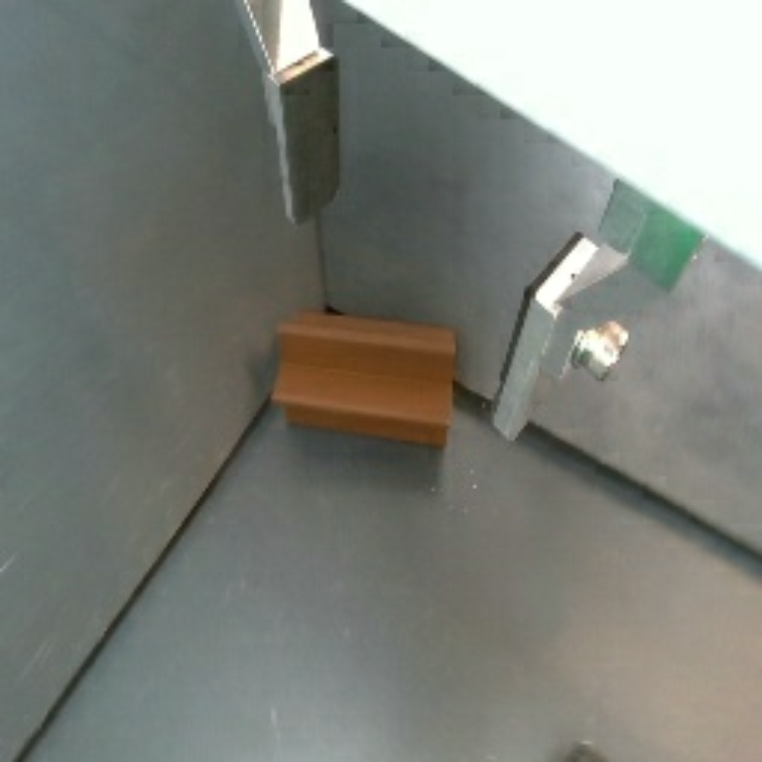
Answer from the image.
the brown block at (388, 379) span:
97 millimetres
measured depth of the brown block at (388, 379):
266 millimetres
